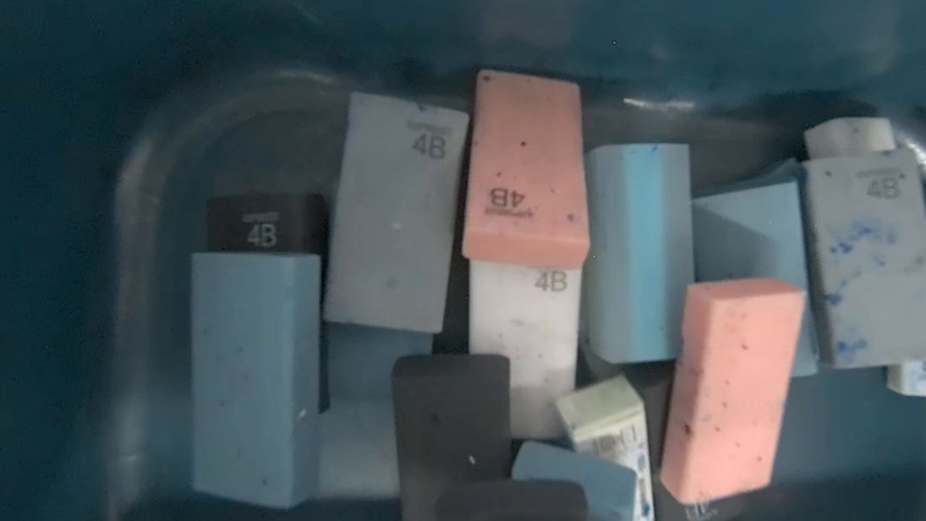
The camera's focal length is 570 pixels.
1. From the camera's view, a person staring at the pink eraser at (742, 317) hears 'look at the blue eraser at (257, 292)'. Which way do they turn, right or left?
Left
2. With pixel x increasing to the right, is the image centre's x minus the pink eraser at (742, 317)'s x-coordinate negative or positive?
Negative
3. Moving sideways at a steady speed, the dark teal plastic storage box at (99, 0) would exit the picture slowest by heading which way, left or right?
Right
